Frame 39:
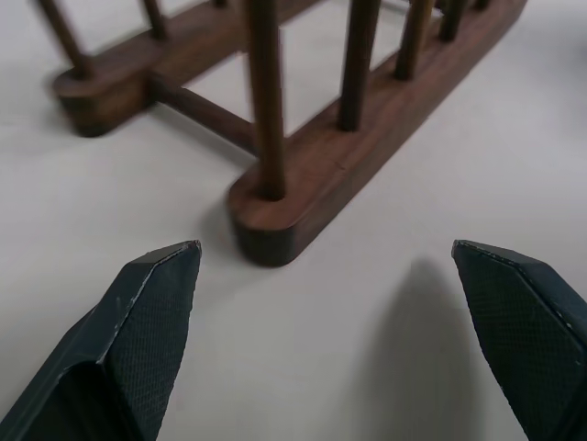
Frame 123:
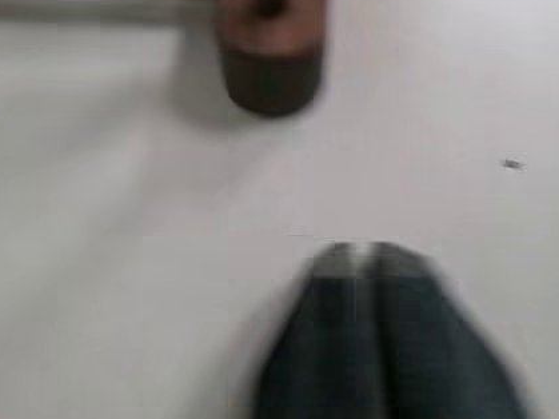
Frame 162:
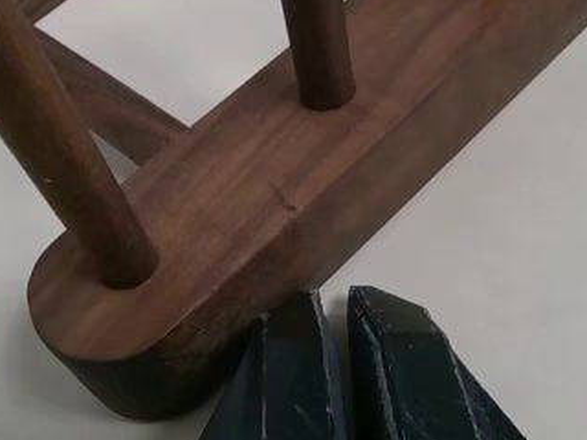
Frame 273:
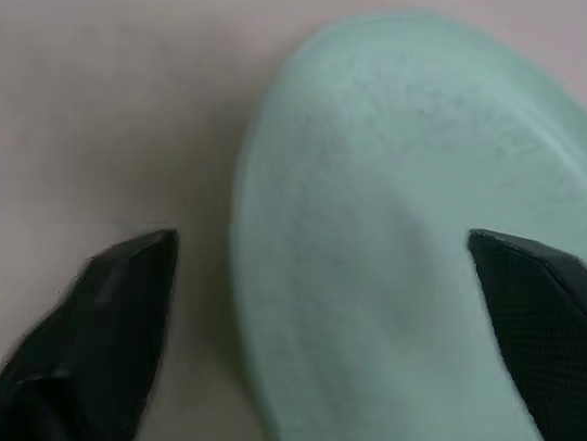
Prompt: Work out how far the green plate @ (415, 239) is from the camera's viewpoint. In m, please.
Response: approx. 0.139 m

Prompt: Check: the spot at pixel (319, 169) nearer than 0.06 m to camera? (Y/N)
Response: N

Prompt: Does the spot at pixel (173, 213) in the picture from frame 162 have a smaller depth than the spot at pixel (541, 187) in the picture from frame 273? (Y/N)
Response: Y

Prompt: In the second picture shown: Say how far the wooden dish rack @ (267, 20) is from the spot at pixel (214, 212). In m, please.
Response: approx. 0.040 m

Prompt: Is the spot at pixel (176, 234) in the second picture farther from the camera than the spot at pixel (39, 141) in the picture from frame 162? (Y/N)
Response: Y

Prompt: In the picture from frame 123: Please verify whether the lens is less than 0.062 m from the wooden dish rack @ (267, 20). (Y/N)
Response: N

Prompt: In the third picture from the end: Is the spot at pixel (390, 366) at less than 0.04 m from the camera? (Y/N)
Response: N

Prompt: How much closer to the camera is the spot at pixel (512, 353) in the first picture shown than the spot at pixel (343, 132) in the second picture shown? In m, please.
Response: 0.043 m

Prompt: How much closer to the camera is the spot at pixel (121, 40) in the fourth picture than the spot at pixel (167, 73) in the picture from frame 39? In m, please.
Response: 0.037 m

